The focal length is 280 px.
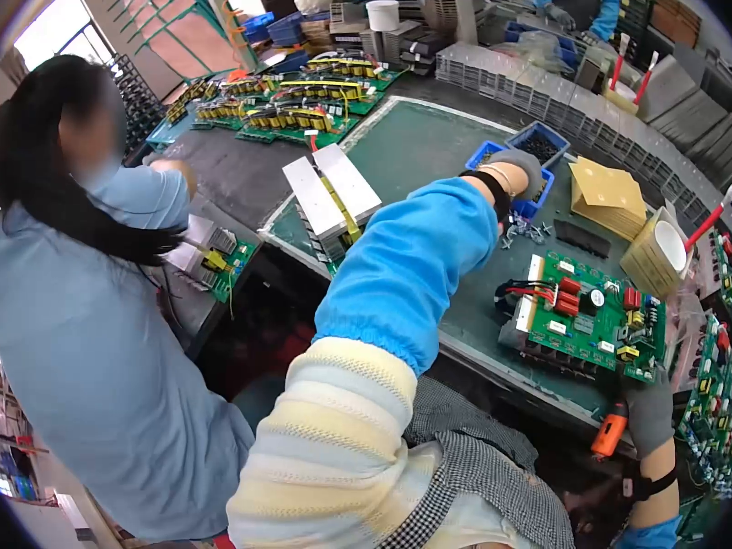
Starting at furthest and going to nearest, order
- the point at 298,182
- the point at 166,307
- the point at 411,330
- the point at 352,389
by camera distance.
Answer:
the point at 166,307 → the point at 298,182 → the point at 411,330 → the point at 352,389

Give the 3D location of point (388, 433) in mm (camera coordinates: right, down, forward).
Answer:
(14, 103, 160)

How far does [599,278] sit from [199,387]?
1.895ft

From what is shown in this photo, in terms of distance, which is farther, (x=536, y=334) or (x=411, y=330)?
(x=536, y=334)

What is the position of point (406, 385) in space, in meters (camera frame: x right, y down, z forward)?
(0.028, 0.078, 0.186)

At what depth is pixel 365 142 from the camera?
0.571 meters

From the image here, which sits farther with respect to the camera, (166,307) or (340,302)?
(166,307)

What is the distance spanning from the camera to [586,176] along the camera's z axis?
0.370m

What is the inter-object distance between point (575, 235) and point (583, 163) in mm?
143

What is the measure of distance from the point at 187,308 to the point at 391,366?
1.659 feet

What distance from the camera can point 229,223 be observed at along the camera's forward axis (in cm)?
55.8

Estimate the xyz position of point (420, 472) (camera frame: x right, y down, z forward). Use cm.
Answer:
(3.9, 14.5, 16.5)

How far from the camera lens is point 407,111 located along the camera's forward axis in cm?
59.8

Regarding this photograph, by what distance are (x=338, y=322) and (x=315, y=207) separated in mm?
239

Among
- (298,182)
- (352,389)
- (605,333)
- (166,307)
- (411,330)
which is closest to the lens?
(352,389)

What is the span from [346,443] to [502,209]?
11.27 inches

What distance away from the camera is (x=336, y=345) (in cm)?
18.9

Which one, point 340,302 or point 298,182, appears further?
point 298,182

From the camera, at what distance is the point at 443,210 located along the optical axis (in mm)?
243

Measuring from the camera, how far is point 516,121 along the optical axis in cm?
53.2

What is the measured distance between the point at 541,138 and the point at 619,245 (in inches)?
10.91

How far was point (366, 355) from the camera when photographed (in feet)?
0.590

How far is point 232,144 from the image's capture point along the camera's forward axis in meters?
0.690
